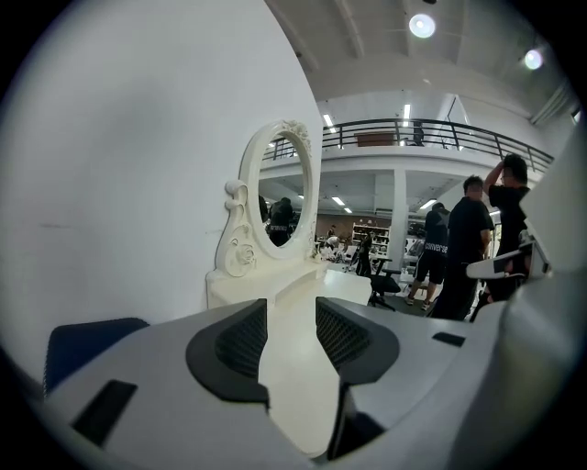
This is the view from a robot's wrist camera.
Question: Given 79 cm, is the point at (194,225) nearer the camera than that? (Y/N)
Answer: Y

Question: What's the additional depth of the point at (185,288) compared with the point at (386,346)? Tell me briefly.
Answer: Just about 27 cm.

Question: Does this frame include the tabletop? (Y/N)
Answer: Y

